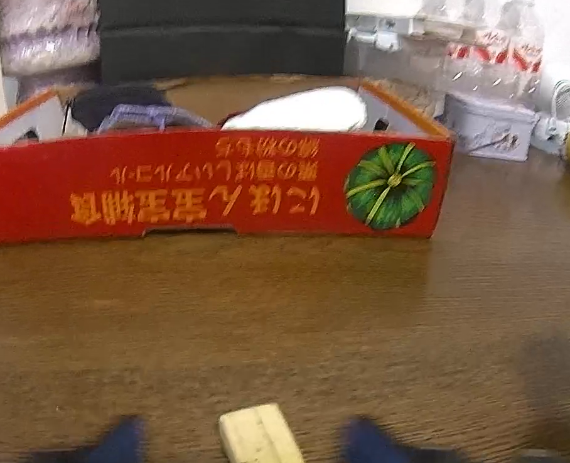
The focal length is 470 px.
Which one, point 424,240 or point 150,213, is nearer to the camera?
point 150,213

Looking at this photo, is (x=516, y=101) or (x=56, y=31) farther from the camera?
(x=516, y=101)

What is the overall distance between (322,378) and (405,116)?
0.797 ft

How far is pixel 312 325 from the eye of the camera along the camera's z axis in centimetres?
22.2

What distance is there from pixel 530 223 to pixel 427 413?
25.4 cm

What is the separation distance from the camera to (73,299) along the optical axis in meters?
0.231

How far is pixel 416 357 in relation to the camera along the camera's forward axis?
0.203 meters

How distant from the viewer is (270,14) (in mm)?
452

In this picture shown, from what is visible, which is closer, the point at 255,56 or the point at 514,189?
the point at 514,189

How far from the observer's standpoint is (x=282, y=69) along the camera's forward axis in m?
0.475

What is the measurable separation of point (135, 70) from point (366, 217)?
0.307 meters

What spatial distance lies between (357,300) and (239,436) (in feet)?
0.380

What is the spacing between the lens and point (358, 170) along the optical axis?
0.282 metres

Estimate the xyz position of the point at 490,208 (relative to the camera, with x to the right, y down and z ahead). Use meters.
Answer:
(0.176, -0.024, 0.376)

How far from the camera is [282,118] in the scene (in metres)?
0.318

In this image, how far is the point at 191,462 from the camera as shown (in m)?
0.147

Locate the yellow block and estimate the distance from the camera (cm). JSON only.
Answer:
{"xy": [263, 451], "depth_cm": 13.9}

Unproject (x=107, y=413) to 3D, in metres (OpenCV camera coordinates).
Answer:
(-0.069, 0.069, 0.163)
